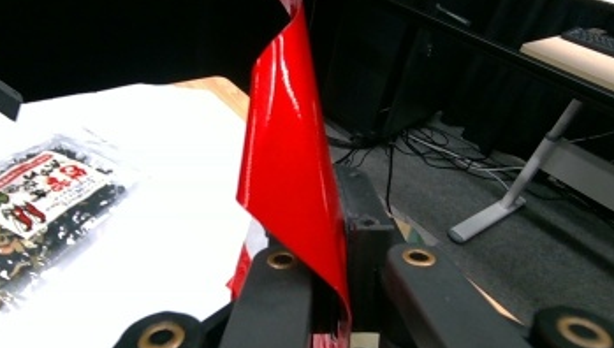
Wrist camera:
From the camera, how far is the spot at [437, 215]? ~63.8 inches
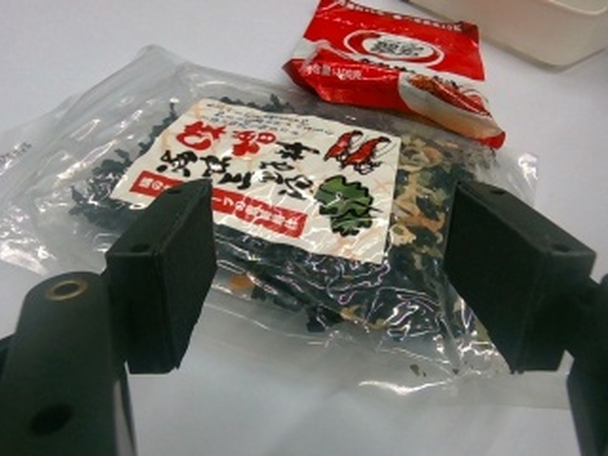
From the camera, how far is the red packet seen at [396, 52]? ~14.0 inches
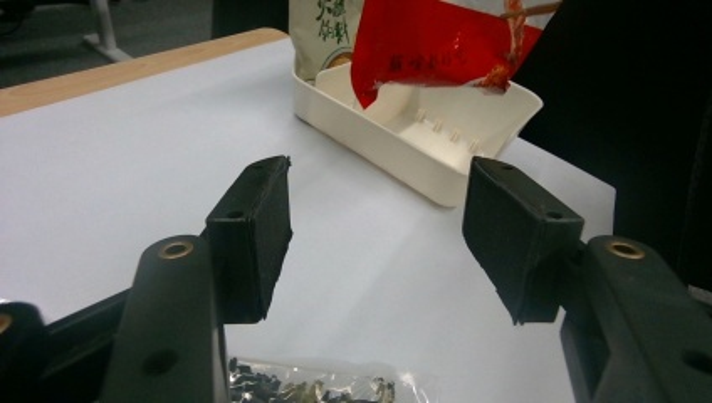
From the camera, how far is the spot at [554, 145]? ~20.9 inches
